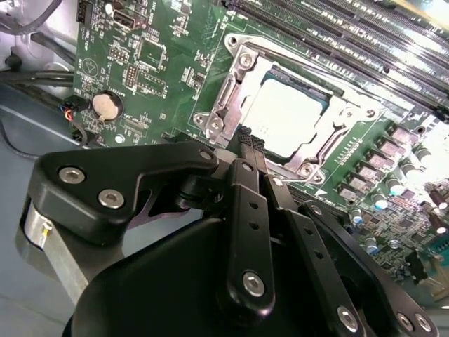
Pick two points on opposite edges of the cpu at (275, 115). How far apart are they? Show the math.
Actual size ≈ 4.4 cm
Edge pixels: (253, 103), (312, 137)
Size in pixels = √((312 − 253)² + (137 − 103)²) = 68 px
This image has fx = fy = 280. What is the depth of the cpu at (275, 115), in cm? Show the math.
Depth = focal length × actual size ÷ size in pixels = 280 × 4.4 ÷ 68 = 18.1 cm
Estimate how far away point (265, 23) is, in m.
0.15
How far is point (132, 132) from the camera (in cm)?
21.4
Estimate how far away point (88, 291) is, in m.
0.05
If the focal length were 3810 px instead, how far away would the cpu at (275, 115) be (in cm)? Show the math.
Depth = focal length × actual size ÷ size in pixels = 3810 × 4.4 ÷ 68 = 246.5 cm
